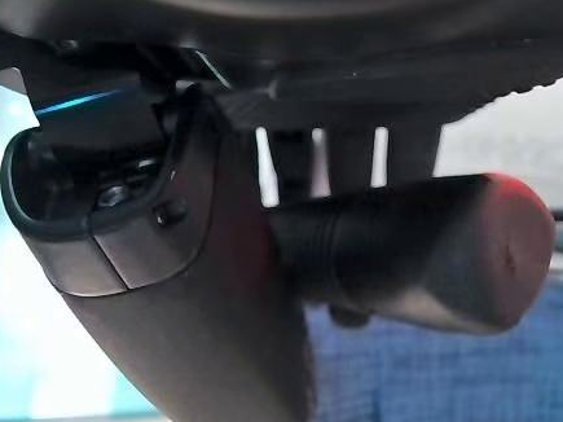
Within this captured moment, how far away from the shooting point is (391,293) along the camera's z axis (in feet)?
0.22

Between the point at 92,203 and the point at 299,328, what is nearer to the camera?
the point at 92,203

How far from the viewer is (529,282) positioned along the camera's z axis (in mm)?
63

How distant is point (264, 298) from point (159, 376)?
0.069 ft

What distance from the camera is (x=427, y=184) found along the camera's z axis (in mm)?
67

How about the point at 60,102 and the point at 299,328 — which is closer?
the point at 60,102

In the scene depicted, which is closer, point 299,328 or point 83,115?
point 83,115

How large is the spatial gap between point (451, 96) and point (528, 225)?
24 millimetres

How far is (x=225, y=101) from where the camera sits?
7.1 centimetres

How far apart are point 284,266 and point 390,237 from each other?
2.1 cm

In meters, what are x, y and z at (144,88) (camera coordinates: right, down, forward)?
(-0.018, -0.015, 0.054)

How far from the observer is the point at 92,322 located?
5.7 centimetres

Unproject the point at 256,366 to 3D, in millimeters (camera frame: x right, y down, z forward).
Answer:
(-4, 27, 66)

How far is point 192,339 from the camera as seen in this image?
59mm

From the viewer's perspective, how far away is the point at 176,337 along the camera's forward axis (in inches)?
2.30

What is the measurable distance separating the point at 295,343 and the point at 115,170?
44mm

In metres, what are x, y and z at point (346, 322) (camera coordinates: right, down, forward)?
(0.018, 0.031, 0.105)

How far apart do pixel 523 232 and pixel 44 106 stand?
72 mm

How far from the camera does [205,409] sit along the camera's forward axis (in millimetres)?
68

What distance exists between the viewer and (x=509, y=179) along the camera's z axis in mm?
61
